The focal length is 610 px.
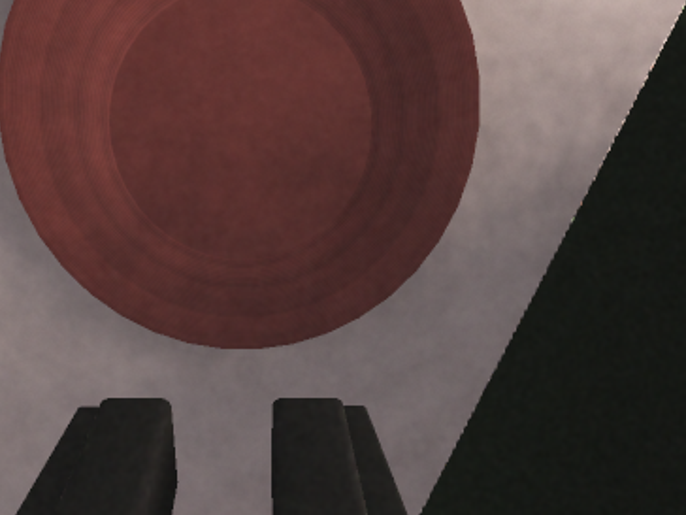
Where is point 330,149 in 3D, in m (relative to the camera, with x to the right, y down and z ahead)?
(-0.009, -0.059, 0.353)

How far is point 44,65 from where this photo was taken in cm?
30.5

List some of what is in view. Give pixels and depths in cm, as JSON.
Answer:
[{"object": "plate", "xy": [238, 104], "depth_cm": 33.7}]

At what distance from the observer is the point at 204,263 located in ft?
1.19

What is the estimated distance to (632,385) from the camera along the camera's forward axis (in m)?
0.74

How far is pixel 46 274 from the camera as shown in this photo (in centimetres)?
35.7

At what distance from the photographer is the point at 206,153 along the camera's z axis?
0.34 metres

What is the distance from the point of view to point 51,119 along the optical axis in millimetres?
316

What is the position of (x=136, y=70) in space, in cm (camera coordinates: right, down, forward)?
(-11.0, -9.7, 32.3)

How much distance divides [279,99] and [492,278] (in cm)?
17.2

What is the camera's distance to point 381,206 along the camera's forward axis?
36.3 centimetres

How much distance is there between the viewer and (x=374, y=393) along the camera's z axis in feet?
1.37
